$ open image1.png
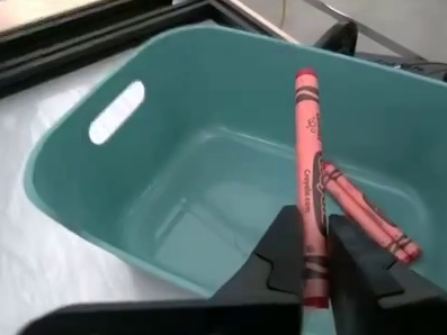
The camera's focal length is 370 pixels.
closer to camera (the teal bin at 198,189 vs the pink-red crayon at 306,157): the pink-red crayon
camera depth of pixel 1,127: 30.9 centimetres
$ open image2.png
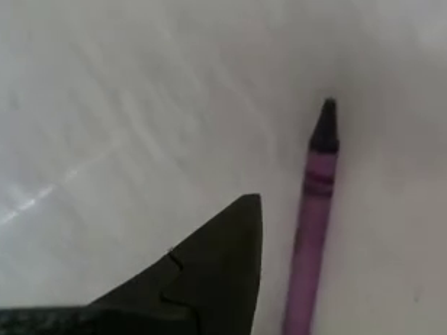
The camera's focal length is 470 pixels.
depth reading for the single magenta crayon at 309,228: 12.6 centimetres
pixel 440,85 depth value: 10.8 centimetres
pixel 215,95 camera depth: 11.9 centimetres
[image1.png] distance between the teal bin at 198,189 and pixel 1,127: 17.1 centimetres
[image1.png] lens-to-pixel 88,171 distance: 20.0 centimetres
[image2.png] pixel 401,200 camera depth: 12.0 centimetres
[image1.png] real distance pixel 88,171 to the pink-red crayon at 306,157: 13.2 centimetres
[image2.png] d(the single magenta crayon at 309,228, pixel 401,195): 2.6 centimetres
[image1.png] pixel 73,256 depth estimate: 23.5 centimetres
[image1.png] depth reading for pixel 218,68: 24.0 centimetres
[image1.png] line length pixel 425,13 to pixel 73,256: 222.3 centimetres
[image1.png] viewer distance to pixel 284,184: 24.2 centimetres
